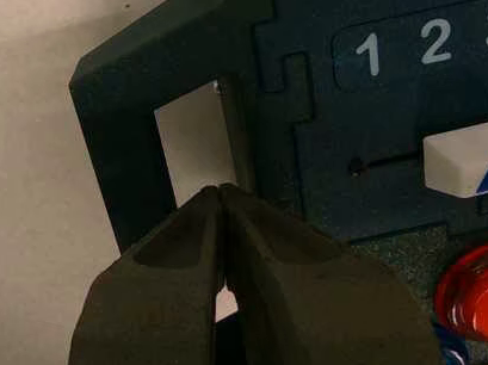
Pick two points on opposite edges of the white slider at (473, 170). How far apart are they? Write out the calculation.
Actual size ≈ 1.6 cm
Edges: (463, 127), (479, 196)
Apparent size = sqrt((479 - 463)^2 + (196 - 127)^2) = 71 px
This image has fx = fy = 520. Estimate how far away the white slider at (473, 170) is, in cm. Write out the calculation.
Distance from the camera = focal length * actual size / apparent size = 520 * 1.6 / 71 = 11.7 cm
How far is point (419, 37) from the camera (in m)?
0.11
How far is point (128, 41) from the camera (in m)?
0.12
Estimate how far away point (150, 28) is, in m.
0.12
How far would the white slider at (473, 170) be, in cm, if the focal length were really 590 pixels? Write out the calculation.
Distance from the camera = focal length * actual size / apparent size = 590 * 1.6 / 71 = 13.3 cm
